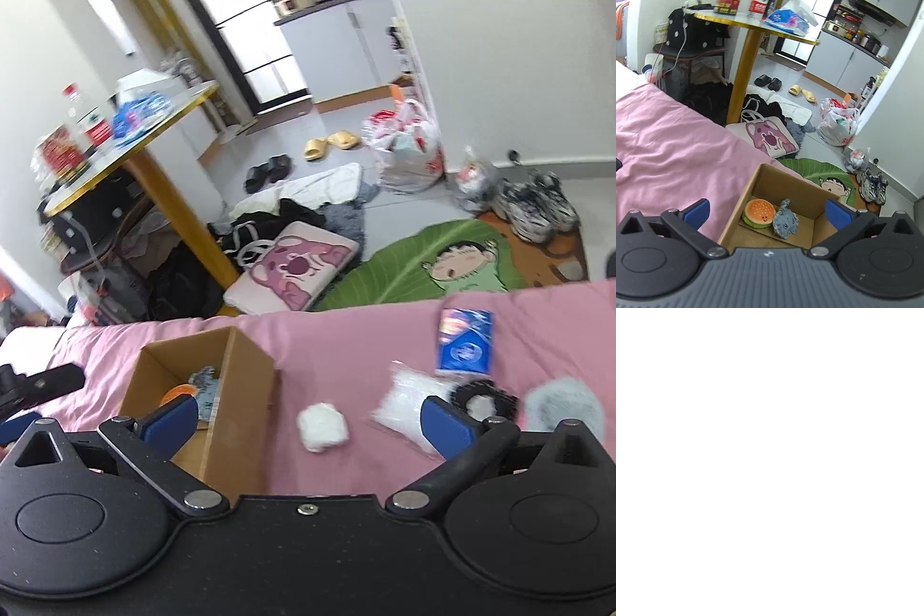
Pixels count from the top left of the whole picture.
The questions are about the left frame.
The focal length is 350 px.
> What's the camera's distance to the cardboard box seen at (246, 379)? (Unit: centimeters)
Roughly 32.7 centimeters from the viewpoint.
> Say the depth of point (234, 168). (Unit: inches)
It's 81.8 inches away.
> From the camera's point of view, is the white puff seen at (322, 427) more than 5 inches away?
yes
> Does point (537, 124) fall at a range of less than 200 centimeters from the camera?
yes
